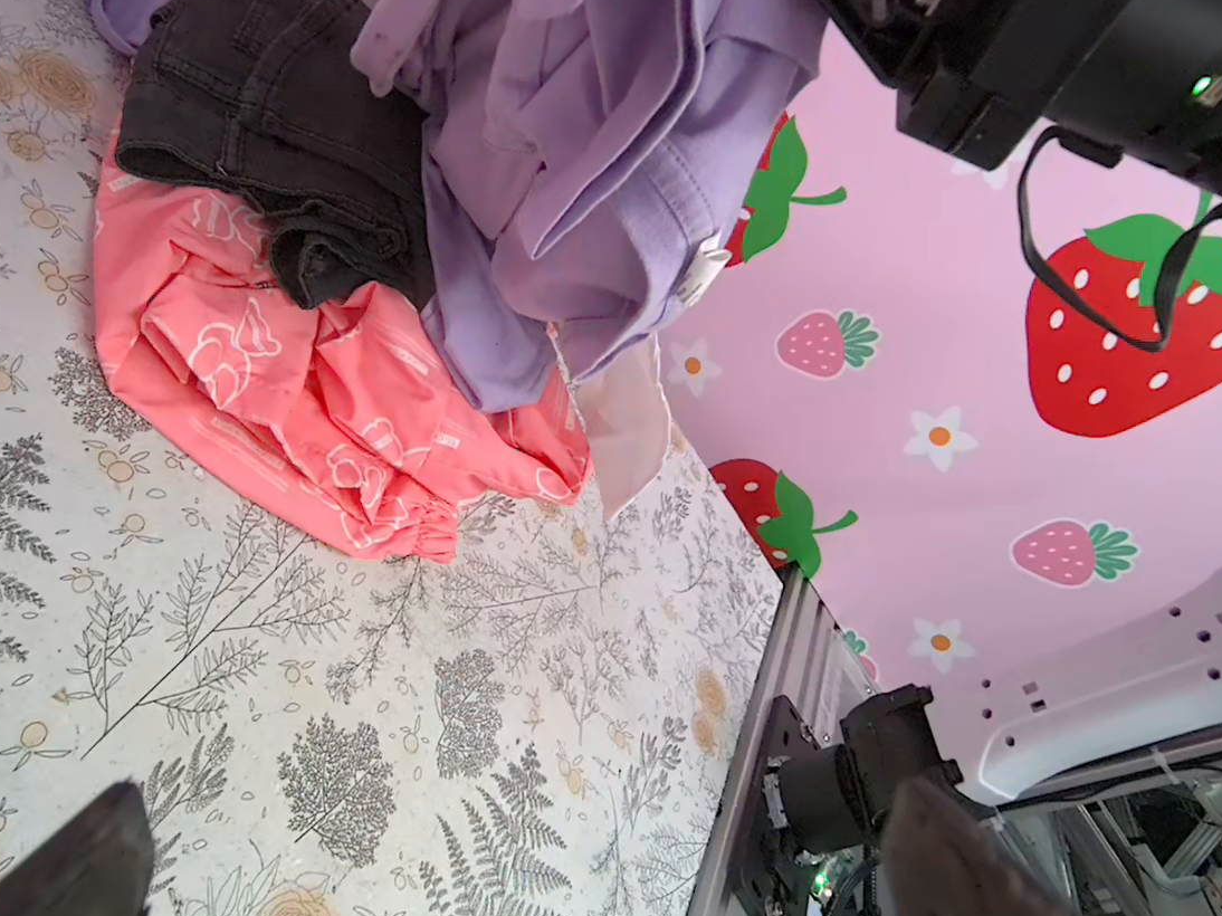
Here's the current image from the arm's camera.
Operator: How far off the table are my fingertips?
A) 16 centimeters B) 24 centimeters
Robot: B
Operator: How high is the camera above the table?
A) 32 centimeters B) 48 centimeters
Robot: A
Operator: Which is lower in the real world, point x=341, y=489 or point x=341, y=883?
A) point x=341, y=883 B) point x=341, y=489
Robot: A
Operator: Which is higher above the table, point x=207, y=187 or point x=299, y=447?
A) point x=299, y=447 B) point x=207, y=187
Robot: B
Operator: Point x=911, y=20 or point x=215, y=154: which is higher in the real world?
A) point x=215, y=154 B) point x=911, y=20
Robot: B
